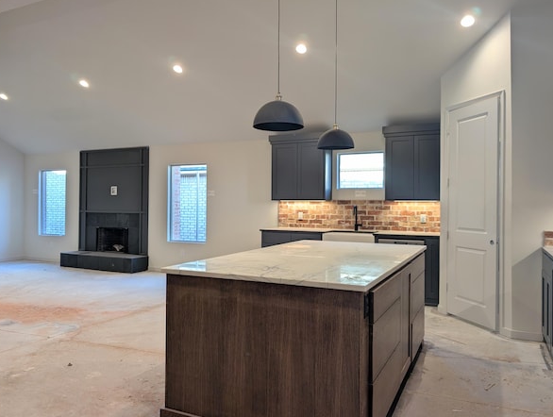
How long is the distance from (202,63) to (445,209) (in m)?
3.75

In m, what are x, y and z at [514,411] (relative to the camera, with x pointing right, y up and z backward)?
(1.52, -1.29, -2.73)

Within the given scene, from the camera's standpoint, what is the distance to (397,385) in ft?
9.18

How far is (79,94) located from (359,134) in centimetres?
485

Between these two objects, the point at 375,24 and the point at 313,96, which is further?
the point at 313,96

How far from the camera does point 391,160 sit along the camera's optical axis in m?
6.22

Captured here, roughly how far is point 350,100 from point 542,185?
2.84 meters

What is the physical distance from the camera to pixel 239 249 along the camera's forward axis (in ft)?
25.6

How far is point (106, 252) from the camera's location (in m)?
9.10

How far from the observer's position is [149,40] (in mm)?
5643

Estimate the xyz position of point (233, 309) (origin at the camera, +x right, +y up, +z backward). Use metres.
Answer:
(-0.24, -0.56, -2.34)

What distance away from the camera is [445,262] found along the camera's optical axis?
5.19 metres

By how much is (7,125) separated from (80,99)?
280 cm

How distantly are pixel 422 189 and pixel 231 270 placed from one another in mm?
4310

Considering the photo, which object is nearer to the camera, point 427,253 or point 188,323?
point 188,323

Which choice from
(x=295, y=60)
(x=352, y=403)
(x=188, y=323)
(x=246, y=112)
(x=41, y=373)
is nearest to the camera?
(x=352, y=403)

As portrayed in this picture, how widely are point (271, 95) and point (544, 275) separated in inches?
165

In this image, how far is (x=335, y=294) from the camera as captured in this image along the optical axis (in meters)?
2.11

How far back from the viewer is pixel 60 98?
7605 millimetres

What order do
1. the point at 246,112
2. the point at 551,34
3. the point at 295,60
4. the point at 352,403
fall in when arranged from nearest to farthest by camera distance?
1. the point at 352,403
2. the point at 551,34
3. the point at 295,60
4. the point at 246,112

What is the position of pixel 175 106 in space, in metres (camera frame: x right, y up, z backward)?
(-1.68, 1.72, -7.12)

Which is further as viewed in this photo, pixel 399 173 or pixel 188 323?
pixel 399 173

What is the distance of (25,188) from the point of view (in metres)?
10.3
